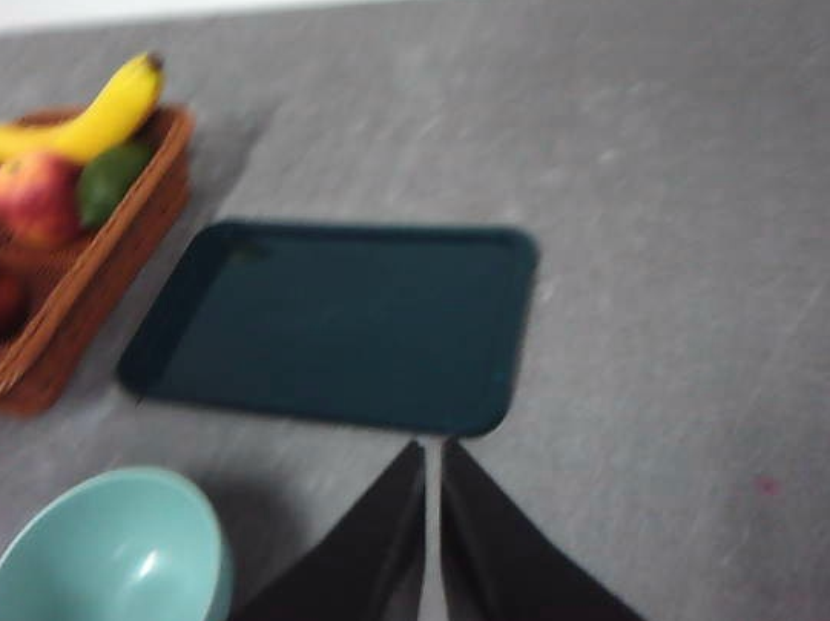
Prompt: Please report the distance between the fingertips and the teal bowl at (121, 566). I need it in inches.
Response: 12.4 in

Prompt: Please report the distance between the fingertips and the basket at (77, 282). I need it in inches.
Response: 15.8 in

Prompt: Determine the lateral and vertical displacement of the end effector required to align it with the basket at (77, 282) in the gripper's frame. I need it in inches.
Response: 9.0 in left; 3.3 in down

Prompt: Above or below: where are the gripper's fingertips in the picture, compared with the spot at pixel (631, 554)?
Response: above

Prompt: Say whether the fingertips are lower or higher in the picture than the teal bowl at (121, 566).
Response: higher

